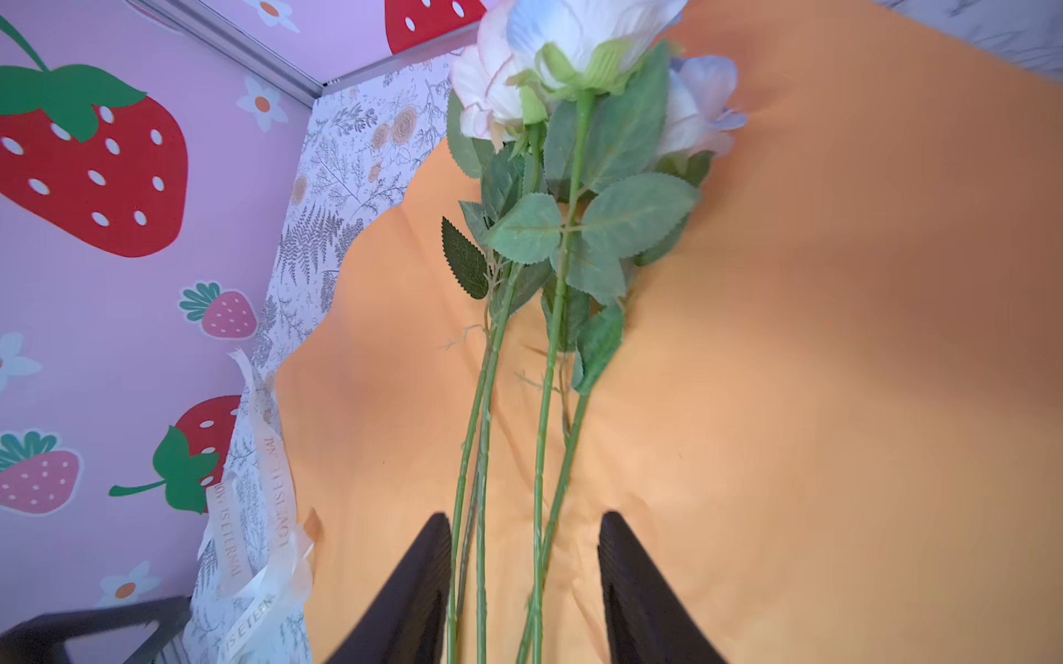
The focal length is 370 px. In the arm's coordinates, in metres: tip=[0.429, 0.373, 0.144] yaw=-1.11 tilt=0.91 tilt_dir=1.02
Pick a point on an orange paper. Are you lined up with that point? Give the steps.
Orange paper: pixel (821, 446)
Where the gripper would land if lowered vertically: (657, 481)
Error right in the image ≈ 0.071 m
Error up in the image ≈ 0.017 m
Image right, in the arm's axes = (cos(yaw), sin(yaw)) = (cos(-1.11), sin(-1.11)) = (0.445, -0.896)
Image up, in the arm's axes = (-sin(yaw), cos(yaw)) = (0.896, 0.445)
Move = error right * image right + error up * image up = 0.071 * (0.445, -0.896) + 0.017 * (0.896, 0.445) = (0.047, -0.056) m
Target = tip + move = (0.429, 0.373) + (0.047, -0.056) = (0.476, 0.317) m
Length of the move = sqrt(0.047^2 + (-0.056)^2) = 0.073 m
Lined up (within 0.02 m)? 0.073 >= 0.02, so no
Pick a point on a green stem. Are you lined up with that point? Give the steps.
Green stem: pixel (584, 100)
Where the gripper would land if lowered vertically: (657, 481)
Error right in the image ≈ 0.003 m
Error up in the image ≈ 0.165 m
Image right, in the arm's axes = (cos(yaw), sin(yaw)) = (cos(-1.11), sin(-1.11)) = (0.445, -0.896)
Image up, in the arm's axes = (-sin(yaw), cos(yaw)) = (0.896, 0.445)
Move = error right * image right + error up * image up = 0.003 * (0.445, -0.896) + 0.165 * (0.896, 0.445) = (0.149, 0.071) m
Target = tip + move = (0.429, 0.373) + (0.149, 0.071) = (0.578, 0.444) m
Length of the move = sqrt(0.149^2 + 0.071^2) = 0.165 m
Lined up (within 0.02 m)? 0.165 >= 0.02, so no
